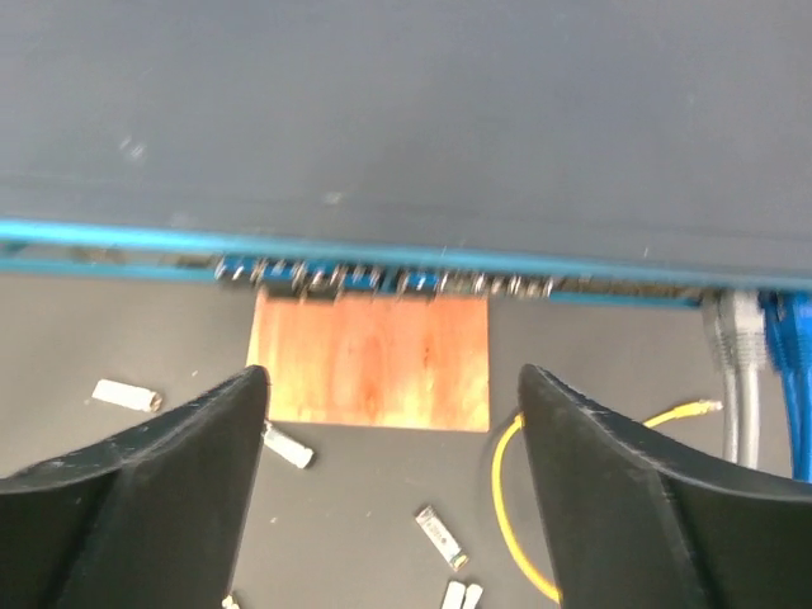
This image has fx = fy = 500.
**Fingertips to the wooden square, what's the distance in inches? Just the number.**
12.4

